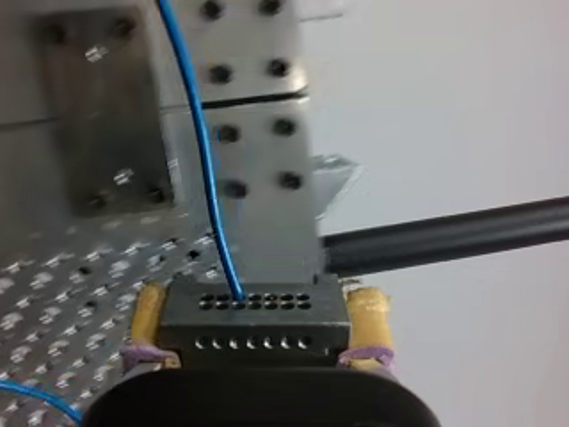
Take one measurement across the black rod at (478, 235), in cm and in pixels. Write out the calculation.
Real size ~ 2.7 cm
Edge pixels: (475, 213), (482, 253)
Apparent size = sqrt((482 - 475)**2 + (253 - 213)**2) = 41 px
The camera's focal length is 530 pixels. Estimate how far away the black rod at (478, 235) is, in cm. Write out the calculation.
Distance = focal length * real size / apparent size = 530 * 2.7 / 41 = 34.9 cm
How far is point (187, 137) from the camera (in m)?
0.275
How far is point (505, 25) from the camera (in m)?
0.323
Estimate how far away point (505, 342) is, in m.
0.382
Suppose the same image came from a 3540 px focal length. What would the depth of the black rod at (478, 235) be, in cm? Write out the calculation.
Distance = focal length * real size / apparent size = 3540 * 2.7 / 41 = 233.1 cm
